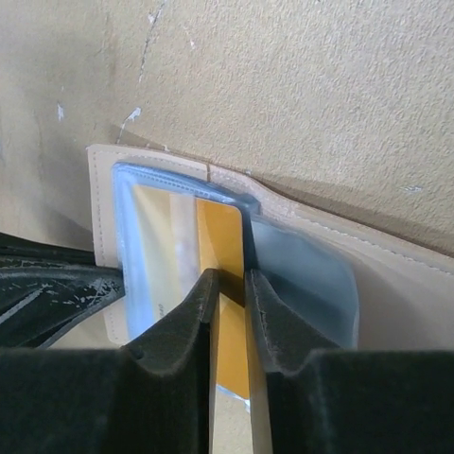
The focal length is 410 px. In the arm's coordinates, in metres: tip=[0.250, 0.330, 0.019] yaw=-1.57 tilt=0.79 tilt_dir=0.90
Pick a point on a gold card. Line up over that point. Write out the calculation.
Gold card: pixel (219, 236)
Going straight down, the gripper lands at: (231, 275)
Offset right in the picture ≈ -0.004 m
Offset up in the picture ≈ 0.015 m
Picture right, in the arm's axes = (cos(yaw), sin(yaw)) = (cos(-1.57), sin(-1.57)) = (0.001, -1.000)
Picture up, in the arm's axes = (-sin(yaw), cos(yaw)) = (1.000, 0.001)
Move = offset right · picture right + offset up · picture up = -0.004 · (0.001, -1.000) + 0.015 · (1.000, 0.001) = (0.015, 0.004) m
Goal = tip + move = (0.250, 0.330) + (0.015, 0.004) = (0.265, 0.334) m
Distance to move = √(0.015² + 0.004²) = 0.016 m
Lined up already (within 0.02 m)? 0.016 < 0.02, so yes
